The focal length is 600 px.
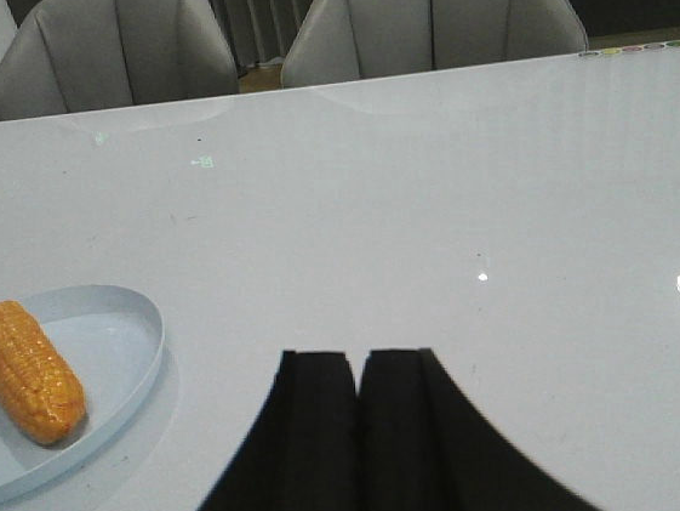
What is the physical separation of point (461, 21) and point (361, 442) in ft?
3.25

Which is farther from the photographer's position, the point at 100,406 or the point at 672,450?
the point at 100,406

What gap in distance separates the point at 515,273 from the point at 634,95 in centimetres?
36.2

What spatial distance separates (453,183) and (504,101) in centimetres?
21.8

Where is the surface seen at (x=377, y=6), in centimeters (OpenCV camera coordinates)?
(6.3, -41.7, 99.2)

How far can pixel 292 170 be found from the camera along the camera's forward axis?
0.63 meters

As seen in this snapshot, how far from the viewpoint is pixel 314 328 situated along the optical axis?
1.312 ft

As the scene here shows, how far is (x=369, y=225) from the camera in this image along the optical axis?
0.51 metres

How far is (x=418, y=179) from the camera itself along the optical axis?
1.850ft

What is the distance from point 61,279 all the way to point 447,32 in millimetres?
746

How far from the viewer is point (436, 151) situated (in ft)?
2.01

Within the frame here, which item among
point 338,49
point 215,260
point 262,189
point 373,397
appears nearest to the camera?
point 373,397

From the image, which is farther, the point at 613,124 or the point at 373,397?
the point at 613,124

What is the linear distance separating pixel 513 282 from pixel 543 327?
0.160 ft

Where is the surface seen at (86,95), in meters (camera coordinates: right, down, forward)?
(-0.509, -0.322, 1.206)

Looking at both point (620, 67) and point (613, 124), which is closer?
point (613, 124)

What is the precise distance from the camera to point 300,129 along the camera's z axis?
0.73m

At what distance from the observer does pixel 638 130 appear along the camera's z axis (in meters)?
0.58

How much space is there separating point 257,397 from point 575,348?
0.19 metres

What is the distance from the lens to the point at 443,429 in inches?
3.57

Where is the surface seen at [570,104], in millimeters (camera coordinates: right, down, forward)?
(257, -168, 660)

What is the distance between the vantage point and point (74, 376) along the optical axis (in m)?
0.36

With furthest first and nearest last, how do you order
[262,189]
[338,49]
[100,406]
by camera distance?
1. [338,49]
2. [262,189]
3. [100,406]
